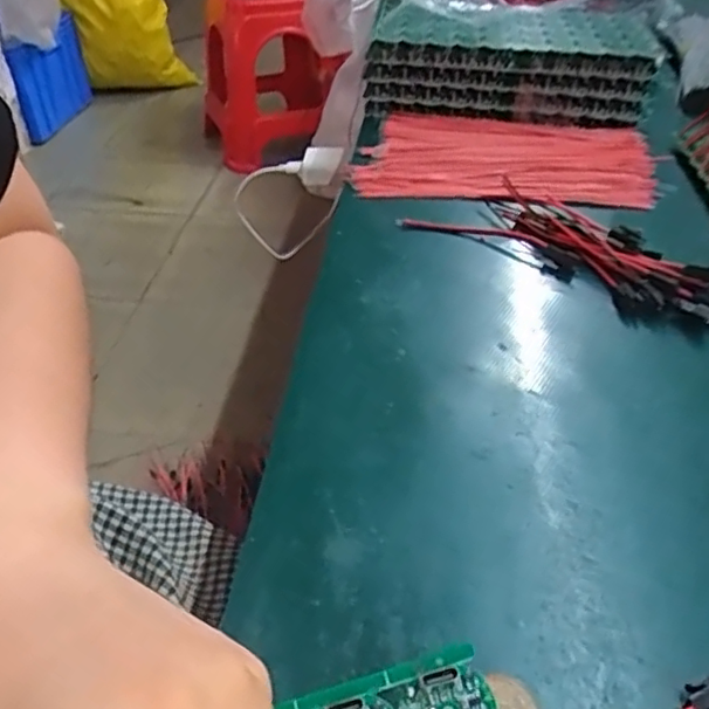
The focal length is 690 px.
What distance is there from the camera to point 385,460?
0.257 m

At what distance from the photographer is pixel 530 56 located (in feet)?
1.565

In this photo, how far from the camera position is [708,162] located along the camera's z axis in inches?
17.48

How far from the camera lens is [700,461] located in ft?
0.839

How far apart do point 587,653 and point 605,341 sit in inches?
6.08

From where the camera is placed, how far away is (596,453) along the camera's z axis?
0.260 metres

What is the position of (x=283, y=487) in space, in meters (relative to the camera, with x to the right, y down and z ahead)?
(-0.025, 0.047, 0.248)

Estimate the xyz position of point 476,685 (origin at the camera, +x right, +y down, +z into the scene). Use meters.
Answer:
(0.028, 0.076, 0.161)

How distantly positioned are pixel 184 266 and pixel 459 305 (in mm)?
1651

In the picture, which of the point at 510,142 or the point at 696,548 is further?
the point at 510,142

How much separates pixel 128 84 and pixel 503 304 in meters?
2.371

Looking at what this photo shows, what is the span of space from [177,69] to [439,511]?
2395mm

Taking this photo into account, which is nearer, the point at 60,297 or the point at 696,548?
the point at 696,548

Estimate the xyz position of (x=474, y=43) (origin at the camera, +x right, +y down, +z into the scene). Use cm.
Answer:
(8.2, -21.2, 47.4)

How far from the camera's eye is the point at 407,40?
477 millimetres

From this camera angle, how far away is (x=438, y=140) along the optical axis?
458mm

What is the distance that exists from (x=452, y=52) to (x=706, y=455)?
0.328 meters

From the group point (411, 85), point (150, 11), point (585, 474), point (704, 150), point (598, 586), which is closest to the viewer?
point (598, 586)

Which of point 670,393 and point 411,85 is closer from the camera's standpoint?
point 670,393

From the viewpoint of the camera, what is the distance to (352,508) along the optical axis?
240 millimetres

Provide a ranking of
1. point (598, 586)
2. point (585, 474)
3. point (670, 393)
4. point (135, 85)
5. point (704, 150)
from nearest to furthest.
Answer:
point (598, 586) < point (585, 474) < point (670, 393) < point (704, 150) < point (135, 85)

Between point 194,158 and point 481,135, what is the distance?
174.4cm

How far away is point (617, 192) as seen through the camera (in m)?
0.419
